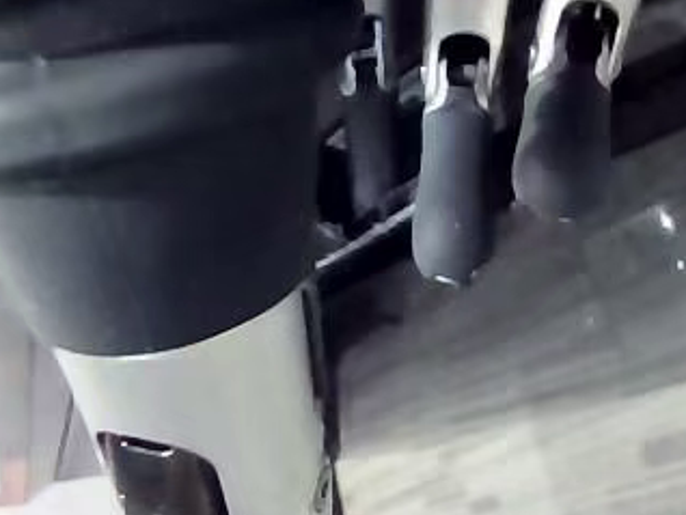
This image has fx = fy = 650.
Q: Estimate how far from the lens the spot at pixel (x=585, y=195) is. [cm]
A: 12.3 cm.
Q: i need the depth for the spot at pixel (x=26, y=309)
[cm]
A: 6.1 cm.
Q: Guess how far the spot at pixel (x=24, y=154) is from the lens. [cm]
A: 4.6 cm.
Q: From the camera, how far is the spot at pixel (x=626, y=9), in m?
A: 0.111 m.
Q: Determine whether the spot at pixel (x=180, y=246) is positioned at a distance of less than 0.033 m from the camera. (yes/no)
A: No.
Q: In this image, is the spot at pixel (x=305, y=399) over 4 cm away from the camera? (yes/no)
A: Yes.
